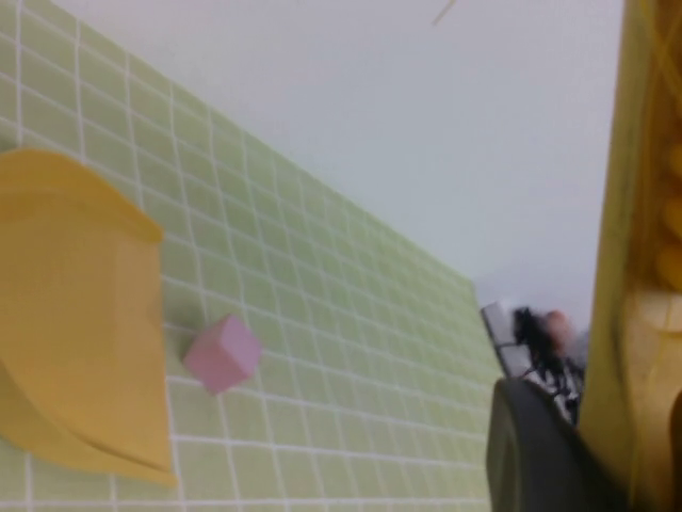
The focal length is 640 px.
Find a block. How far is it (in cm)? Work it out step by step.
Position in the image: (222, 352)
Edges: (195, 376), (253, 335)
Size in the image = √((253 - 195)² + (376 - 335)²) = 71 px
Real size ≈ 4.9 cm
Depth = focal length · real size / size in the image = 640 · 4.9 / 71 = 44.2 cm
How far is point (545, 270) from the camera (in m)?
1.117
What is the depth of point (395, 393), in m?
0.680
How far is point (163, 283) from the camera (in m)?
0.460
